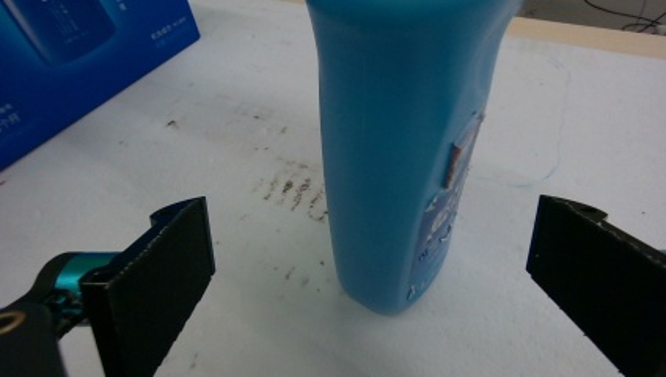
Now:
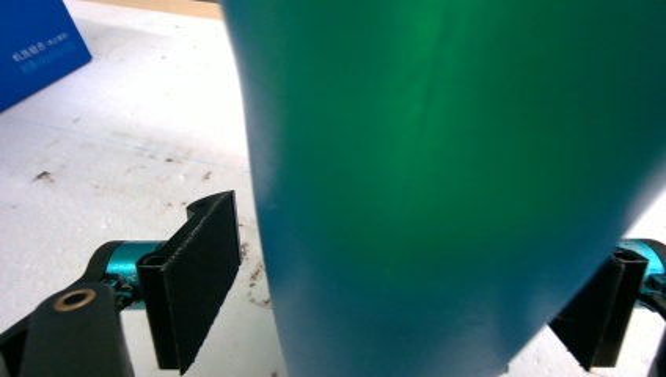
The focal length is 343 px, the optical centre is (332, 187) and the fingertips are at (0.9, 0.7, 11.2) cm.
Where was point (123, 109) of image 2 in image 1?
[224, 77]
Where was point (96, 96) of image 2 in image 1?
[204, 67]
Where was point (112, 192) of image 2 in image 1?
[217, 137]
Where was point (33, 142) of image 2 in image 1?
[164, 99]
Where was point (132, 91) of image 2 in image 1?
[230, 64]
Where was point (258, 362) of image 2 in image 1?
[312, 253]
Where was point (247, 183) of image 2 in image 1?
[313, 137]
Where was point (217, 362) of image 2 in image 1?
[279, 253]
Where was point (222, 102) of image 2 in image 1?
[297, 74]
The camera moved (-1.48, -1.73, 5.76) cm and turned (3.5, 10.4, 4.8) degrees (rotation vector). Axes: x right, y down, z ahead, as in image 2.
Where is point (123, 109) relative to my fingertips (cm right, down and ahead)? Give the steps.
Match in image 1: (224, 77)
Lens distortion: small, but there's too little parallax to triangulate reliably
Estimated depth ~ 26.0 cm
Right of the camera ~ -16.0 cm
Down from the camera ~ -6.0 cm
From the fingertips = (right, down, depth) - fingertips = (-16.0, -6.0, 26.0) - (0.9, 0.7, 11.2) = (-16.9, -6.7, 14.8) cm
Between the fingers? no
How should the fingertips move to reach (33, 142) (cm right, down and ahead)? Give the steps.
Match in image 1: (164, 99)
Lens distortion: small
Without the rotation = (164, 99) rotated by (-3.5, -10.4, -4.8) degrees = (74, 131)
Parallax in x = 74 - 33 = 41 px
Pixels from centre = 74 - 332 = -258 px
Depth = (focal length * move right - pixels from centre * move ahead) / parallax = (343 * (-1.48) - (-258) * 5.76) / 41 = (-507.64 - (-1486.08)) / 41 = 978.44 / 41 = 23.9 cm
Right of the camera ~ -21.1 cm
Down from the camera ~ -3.2 cm
From the fingertips = (right, down, depth) - fingertips = (-21.1, -3.2, 23.9) - (0.9, 0.7, 11.2) = (-22.0, -3.9, 12.7) cm
Between the fingers? no
